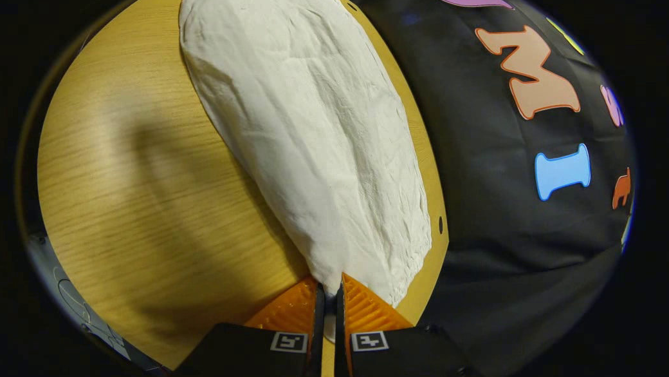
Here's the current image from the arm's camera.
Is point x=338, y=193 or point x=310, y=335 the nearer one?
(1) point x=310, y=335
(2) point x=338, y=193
(1)
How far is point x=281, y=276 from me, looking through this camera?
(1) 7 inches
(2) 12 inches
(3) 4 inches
(3)
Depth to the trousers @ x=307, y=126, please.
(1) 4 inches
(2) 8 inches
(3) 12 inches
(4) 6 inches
(4)
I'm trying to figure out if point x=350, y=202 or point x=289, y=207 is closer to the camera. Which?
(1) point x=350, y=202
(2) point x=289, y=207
(2)
